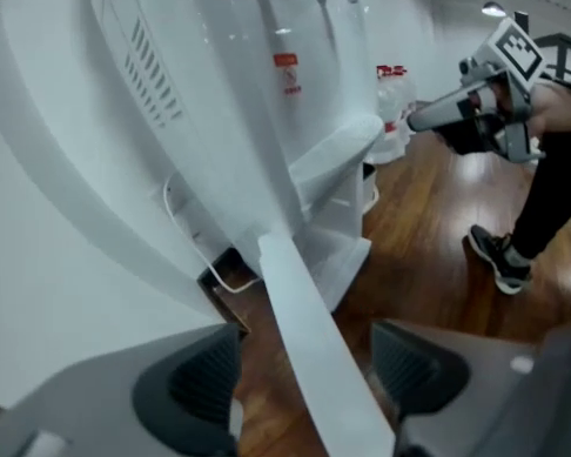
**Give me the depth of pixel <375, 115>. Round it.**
10 in, roughly.

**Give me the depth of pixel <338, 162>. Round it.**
7 in, roughly.

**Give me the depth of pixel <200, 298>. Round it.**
18 in, roughly.

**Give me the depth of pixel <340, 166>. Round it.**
7 in, roughly.

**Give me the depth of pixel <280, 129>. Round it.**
6 in, roughly.

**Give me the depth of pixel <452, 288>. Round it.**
15 in, roughly.

